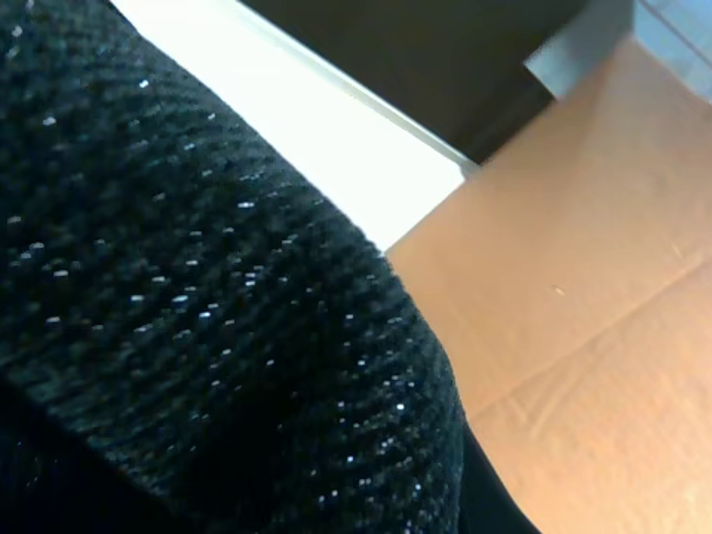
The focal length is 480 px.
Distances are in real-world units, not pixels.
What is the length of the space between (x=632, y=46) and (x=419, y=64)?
0.47m

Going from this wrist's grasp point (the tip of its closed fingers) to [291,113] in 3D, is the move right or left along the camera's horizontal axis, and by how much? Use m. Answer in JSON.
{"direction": "left", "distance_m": 0.080}

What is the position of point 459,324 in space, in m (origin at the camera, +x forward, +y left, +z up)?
(1.038, -0.225, -0.124)

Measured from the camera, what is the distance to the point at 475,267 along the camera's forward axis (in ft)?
3.36

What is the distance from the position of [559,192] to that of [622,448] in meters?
0.50

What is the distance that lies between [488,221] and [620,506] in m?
0.60

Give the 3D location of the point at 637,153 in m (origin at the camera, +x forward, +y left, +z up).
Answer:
(0.861, -0.520, 0.210)

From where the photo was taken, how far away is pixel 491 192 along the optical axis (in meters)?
1.01

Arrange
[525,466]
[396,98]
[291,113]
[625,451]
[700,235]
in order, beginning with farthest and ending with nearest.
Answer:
[525,466], [625,451], [700,235], [396,98], [291,113]

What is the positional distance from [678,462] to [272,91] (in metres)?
0.91

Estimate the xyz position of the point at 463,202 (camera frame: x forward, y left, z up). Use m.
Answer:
(1.044, -0.236, 0.141)

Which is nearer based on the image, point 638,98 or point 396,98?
point 396,98

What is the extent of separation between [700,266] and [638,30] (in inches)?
19.12

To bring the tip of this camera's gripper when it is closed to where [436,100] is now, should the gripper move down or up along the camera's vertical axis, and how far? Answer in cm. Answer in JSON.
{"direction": "up", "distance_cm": 30.7}

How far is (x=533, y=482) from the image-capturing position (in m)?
0.95

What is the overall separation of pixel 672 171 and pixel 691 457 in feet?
1.67

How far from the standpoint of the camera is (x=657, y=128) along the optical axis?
2.754 ft

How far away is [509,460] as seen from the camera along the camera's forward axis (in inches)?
38.44

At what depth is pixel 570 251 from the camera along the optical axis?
929 millimetres

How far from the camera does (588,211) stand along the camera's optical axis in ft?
2.99

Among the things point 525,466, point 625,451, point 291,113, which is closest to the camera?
point 291,113

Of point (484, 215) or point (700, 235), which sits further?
point (484, 215)

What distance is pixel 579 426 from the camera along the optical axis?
0.91 m

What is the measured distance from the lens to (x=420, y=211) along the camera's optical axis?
1041 mm

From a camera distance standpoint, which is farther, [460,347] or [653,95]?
[460,347]

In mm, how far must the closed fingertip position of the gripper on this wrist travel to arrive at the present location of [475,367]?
973

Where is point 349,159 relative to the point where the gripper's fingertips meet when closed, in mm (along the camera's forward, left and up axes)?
(628, 13, 195)
